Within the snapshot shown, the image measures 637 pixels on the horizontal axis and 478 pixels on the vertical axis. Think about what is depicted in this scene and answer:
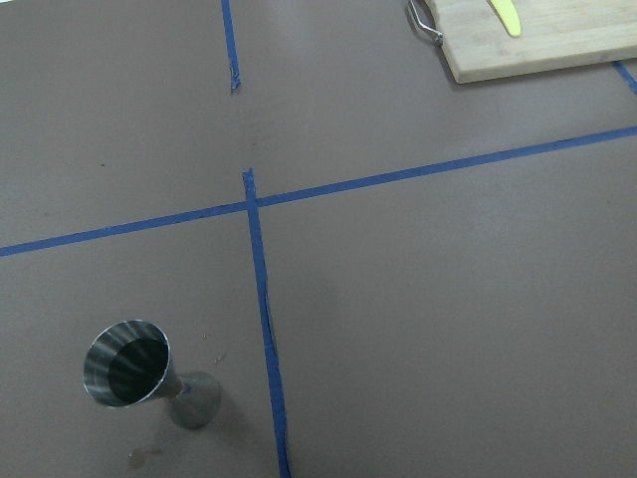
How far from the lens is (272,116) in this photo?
0.485 m

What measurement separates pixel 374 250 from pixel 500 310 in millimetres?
111

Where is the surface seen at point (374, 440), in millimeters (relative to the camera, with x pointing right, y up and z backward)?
(39, -141, -328)

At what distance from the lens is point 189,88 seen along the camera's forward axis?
1.682ft

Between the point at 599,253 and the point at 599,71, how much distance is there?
0.221 metres

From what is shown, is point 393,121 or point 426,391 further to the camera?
point 393,121

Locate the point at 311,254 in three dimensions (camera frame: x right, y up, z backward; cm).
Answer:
(-0.7, -1.1, -40.3)

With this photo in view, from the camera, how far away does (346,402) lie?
34.2 cm

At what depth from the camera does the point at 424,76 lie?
0.496 m

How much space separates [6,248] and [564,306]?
1.609 feet

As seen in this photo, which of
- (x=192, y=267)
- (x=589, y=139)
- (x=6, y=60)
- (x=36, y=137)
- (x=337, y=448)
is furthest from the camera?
(x=6, y=60)

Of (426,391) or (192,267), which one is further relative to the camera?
(192,267)

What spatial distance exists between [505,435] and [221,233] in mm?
279

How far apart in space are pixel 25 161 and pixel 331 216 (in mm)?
326

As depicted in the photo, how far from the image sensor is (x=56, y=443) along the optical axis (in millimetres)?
342

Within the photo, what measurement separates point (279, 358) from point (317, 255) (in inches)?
3.68

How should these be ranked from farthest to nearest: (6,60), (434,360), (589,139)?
(6,60) > (589,139) > (434,360)

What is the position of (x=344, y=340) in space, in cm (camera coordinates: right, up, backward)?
(2.0, -7.8, -36.4)

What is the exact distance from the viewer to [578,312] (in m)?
0.362

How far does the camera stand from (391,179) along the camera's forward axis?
43.5 cm

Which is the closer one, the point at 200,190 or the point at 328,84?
the point at 200,190

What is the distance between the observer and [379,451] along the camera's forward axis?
0.325m

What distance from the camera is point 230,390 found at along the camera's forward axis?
13.85 inches
